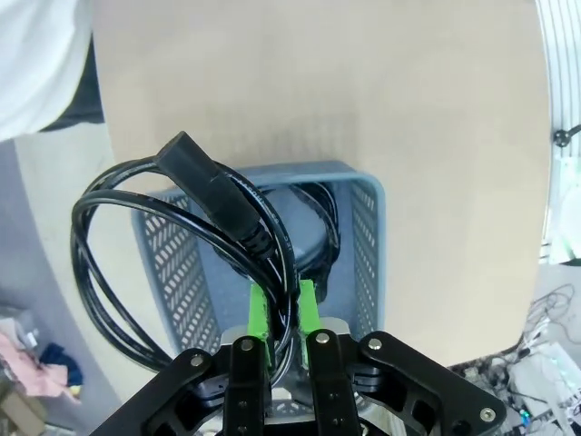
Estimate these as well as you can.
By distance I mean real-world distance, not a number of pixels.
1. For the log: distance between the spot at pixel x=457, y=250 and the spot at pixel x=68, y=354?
Estimated: 2.38 metres.
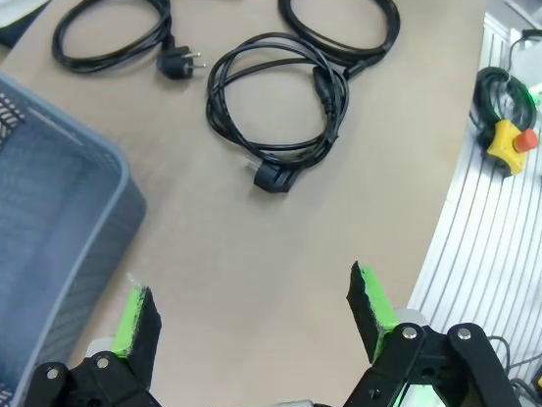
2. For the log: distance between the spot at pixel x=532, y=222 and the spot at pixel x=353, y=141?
Estimated: 0.49 metres.
